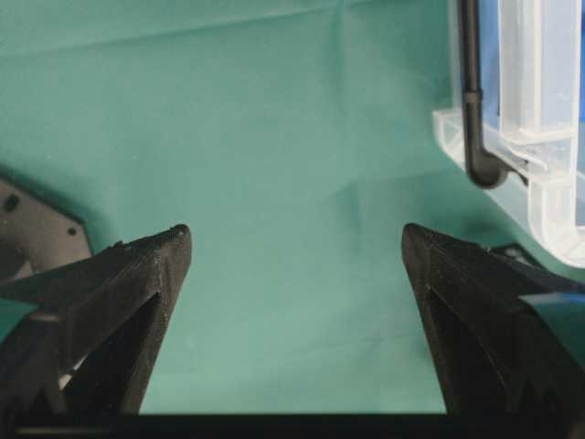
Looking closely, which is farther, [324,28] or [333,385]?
[333,385]

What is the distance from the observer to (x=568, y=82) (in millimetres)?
217

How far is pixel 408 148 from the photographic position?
1.249 ft

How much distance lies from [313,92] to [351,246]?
11.1cm

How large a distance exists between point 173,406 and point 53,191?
190 millimetres

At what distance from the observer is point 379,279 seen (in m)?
0.417

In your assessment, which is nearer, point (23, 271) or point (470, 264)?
point (470, 264)

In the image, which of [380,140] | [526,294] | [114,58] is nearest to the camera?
[526,294]

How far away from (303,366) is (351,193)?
14.3 centimetres

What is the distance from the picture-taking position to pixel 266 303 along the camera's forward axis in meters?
0.419

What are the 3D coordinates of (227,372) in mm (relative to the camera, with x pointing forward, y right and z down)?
(440, -42, 119)

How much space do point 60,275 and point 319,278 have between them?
307mm

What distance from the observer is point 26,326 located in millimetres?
93

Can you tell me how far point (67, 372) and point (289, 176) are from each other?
29.4cm

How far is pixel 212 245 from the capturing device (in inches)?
15.68

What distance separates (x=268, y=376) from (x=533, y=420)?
0.373 meters

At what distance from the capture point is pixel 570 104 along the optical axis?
0.722 ft

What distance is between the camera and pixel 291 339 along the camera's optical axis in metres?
0.432

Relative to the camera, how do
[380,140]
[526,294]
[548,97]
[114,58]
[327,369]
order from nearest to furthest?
[526,294], [548,97], [114,58], [380,140], [327,369]

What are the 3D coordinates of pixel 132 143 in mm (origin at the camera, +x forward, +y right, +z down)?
(368, -95, -46)

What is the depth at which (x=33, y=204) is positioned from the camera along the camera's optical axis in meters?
0.357

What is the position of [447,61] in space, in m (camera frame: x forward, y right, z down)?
(0.361, 0.102, -0.095)

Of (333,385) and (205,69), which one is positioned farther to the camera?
(333,385)
